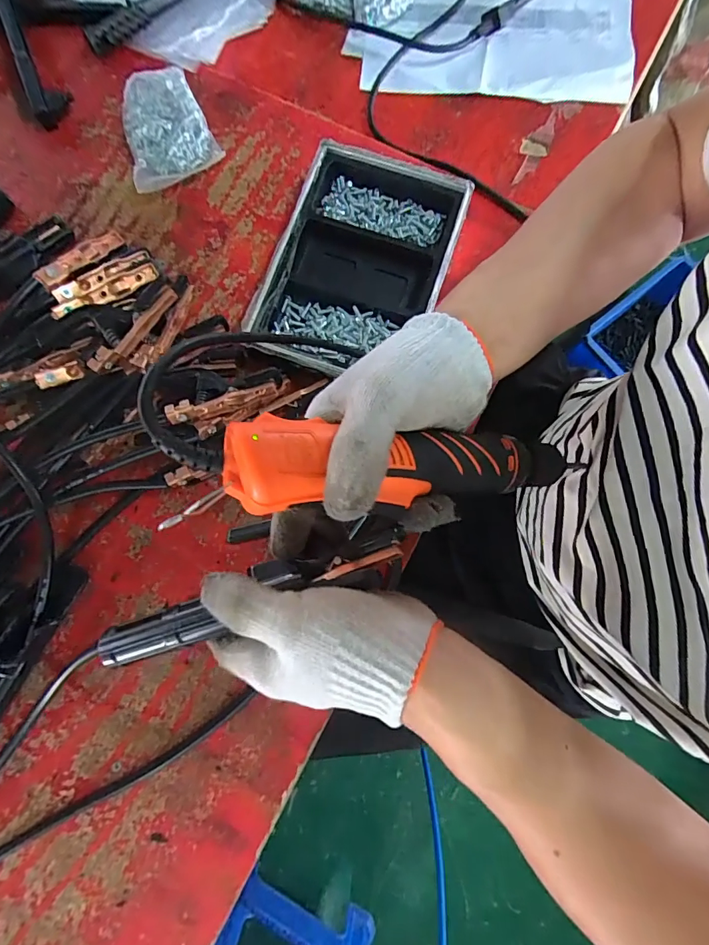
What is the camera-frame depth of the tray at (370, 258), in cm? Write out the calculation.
Edge pixels: (406, 163), (313, 370)
Real size parallel to the image plane ≈ 22.1 cm
Size in pixels = √((406 − 313)² + (370 − 163)²) = 227 px
Focal length ≈ 440 px
Distance = focal length × real size / size in pixels = 440 × 22.1 / 227 = 42.8 cm
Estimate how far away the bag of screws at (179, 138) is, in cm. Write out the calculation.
Edge pixels: (132, 74), (185, 180)
Real size parallel to the image plane ≈ 12.5 cm
Size in pixels = √((185 − 132)² + (180 − 74)²) = 119 px
Distance = focal length × real size / size in pixels = 440 × 12.5 / 119 = 46.2 cm
